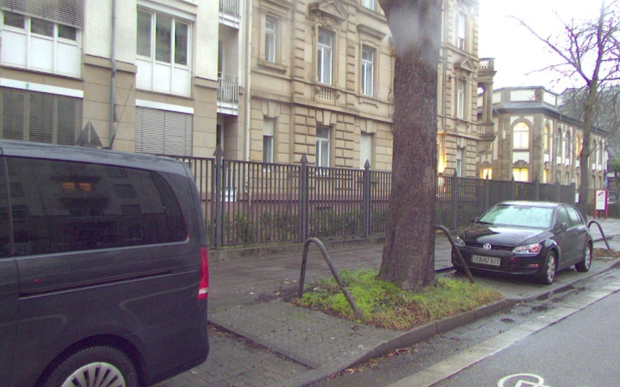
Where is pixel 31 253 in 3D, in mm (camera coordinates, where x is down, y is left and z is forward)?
(323, 1542, 2754)

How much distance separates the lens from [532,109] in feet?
136

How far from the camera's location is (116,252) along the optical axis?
3136 millimetres

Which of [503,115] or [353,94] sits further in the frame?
[503,115]

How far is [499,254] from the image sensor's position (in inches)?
374

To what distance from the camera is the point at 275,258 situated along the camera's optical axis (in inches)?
412

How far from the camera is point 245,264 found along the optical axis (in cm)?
957

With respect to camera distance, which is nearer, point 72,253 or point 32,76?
point 72,253

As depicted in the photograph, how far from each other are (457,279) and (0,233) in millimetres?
7615

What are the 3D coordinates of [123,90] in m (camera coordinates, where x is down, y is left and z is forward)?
(-2.89, 5.45, 14.73)

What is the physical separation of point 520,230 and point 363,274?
133 inches

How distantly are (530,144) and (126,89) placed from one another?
35076mm

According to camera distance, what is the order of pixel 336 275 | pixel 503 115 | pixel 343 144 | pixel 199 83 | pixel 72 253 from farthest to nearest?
pixel 503 115, pixel 343 144, pixel 199 83, pixel 336 275, pixel 72 253

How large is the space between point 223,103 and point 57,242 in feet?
49.9

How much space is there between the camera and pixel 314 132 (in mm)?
20902

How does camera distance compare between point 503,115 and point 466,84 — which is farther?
point 503,115

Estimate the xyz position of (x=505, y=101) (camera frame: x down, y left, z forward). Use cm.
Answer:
(-691, -1520, 4191)

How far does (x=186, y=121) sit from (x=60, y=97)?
4.05 meters

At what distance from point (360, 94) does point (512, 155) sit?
2265 cm

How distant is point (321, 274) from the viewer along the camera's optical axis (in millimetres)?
8925

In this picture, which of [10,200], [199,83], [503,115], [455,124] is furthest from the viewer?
[503,115]

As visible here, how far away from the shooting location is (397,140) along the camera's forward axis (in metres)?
7.31

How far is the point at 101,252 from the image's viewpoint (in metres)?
3.04
